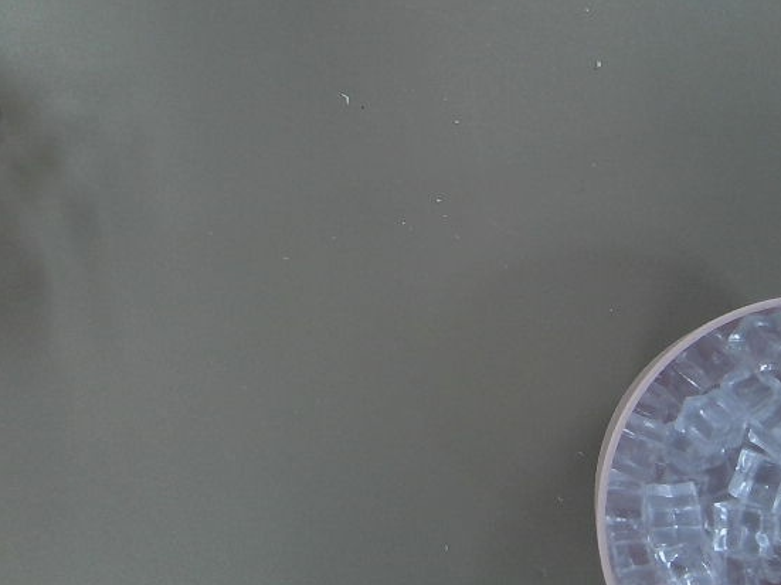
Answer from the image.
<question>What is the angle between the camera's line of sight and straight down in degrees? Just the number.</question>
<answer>4</answer>
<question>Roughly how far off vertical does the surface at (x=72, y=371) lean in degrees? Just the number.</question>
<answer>90</answer>
